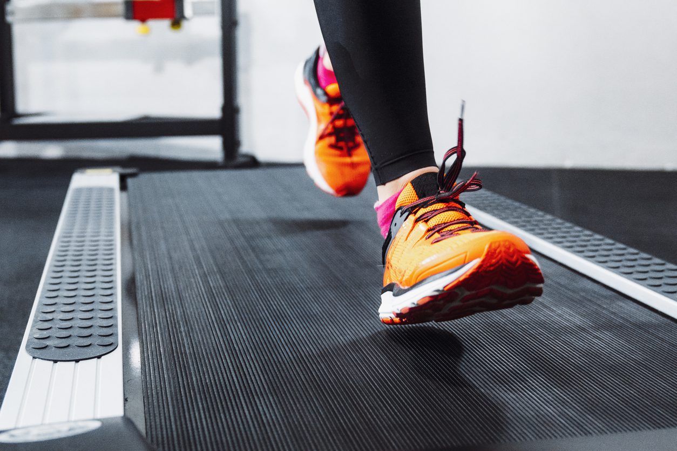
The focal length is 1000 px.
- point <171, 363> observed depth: 115 cm
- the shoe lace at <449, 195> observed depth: 119 cm
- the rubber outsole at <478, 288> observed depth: 107 cm
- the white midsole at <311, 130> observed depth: 170 cm
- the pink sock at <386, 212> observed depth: 124 cm
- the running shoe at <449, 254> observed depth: 107 cm
